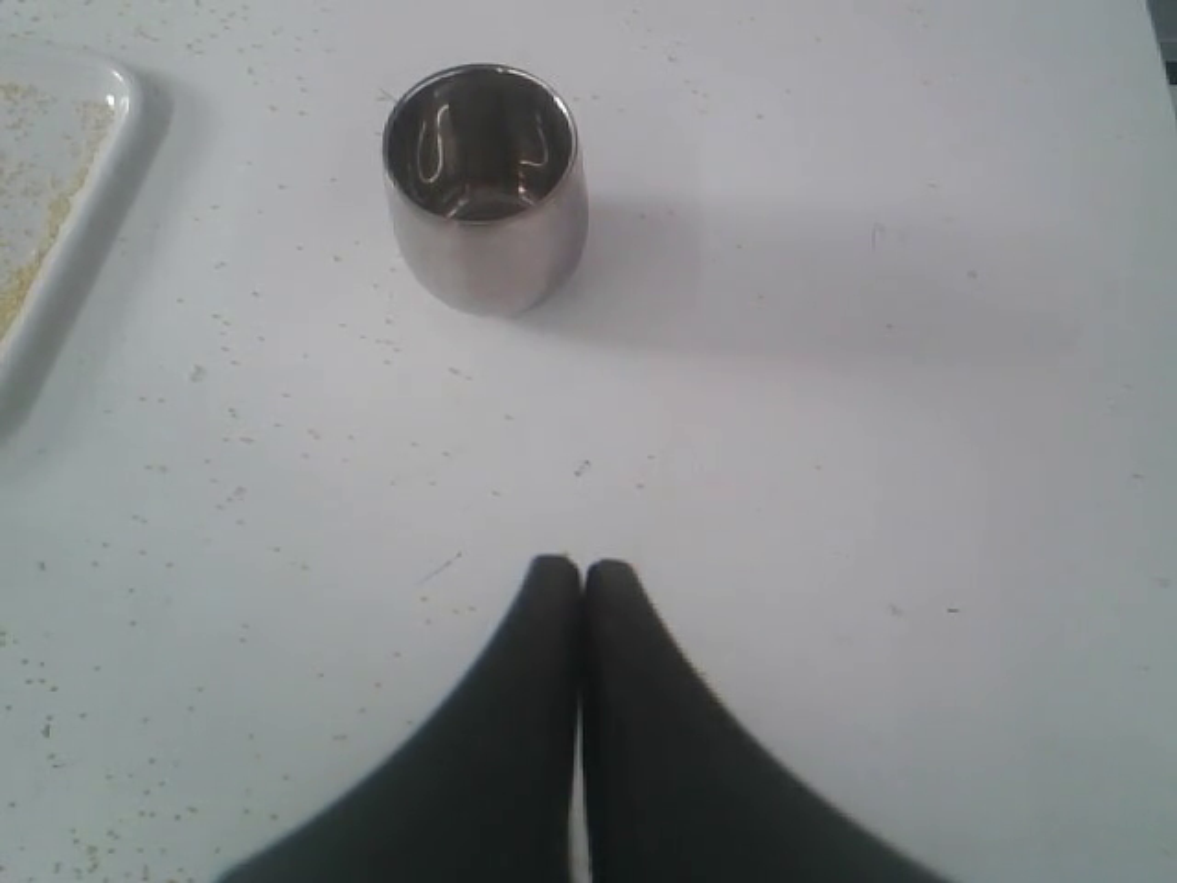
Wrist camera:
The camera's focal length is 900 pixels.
9.5 centimeters: is the small steel cup located at <484, 173> wider than that?
=> no
